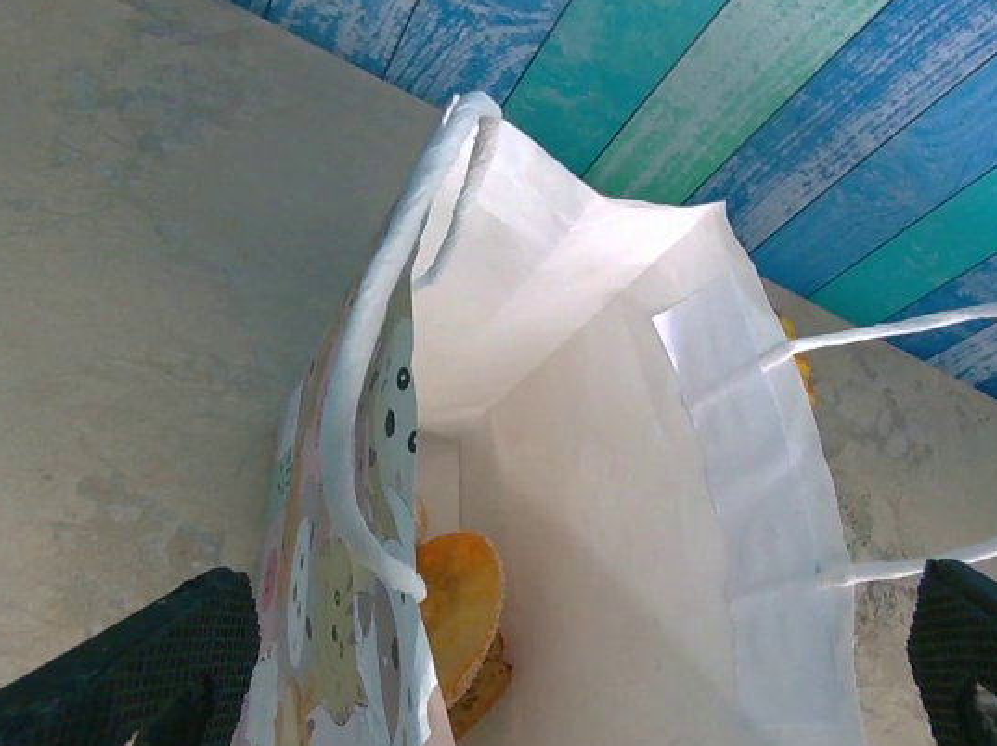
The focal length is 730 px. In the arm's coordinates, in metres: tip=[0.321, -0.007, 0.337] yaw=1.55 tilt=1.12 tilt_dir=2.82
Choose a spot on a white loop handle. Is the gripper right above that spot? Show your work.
White loop handle: pixel (403, 219)
Spot straight below the gripper: (407, 673)
Gap right in the picture: about -0.019 m
Gap up in the picture: about 0.100 m
Picture right, in the arm's axes = (cos(yaw), sin(yaw)) = (cos(1.55), sin(1.55)) = (0.021, 1.000)
Picture up, in the arm's axes = (-sin(yaw), cos(yaw)) = (-1.000, 0.021)
Move = gap right * picture right + gap up * picture up = -0.019 * (0.021, 1.000) + 0.100 * (-1.000, 0.021) = (-0.100, -0.017) m
Goal = tip + move = (0.321, -0.007) + (-0.100, -0.017) = (0.221, -0.024) m
Length of the move = sqrt((-0.100)^2 + (-0.017)^2) = 0.101 m
Lined up (within 0.02 m)? 0.101 >= 0.02, so no
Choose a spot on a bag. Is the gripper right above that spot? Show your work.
Bag: pixel (615, 420)
Spot straight below the gripper: (407, 673)
Gap right in the picture: about 0.109 m
Gap up in the picture: about 0.121 m
Picture right, in the arm's axes = (cos(yaw), sin(yaw)) = (cos(1.55), sin(1.55)) = (0.021, 1.000)
Picture up, in the arm's axes = (-sin(yaw), cos(yaw)) = (-1.000, 0.021)
Move = gap right * picture right + gap up * picture up = 0.109 * (0.021, 1.000) + 0.121 * (-1.000, 0.021) = (-0.119, 0.112) m
Goal = tip + move = (0.321, -0.007) + (-0.119, 0.112) = (0.202, 0.105) m
Length of the move = sqrt((-0.119)^2 + 0.112^2) = 0.163 m
Lined up (within 0.02 m)? 0.163 >= 0.02, so no
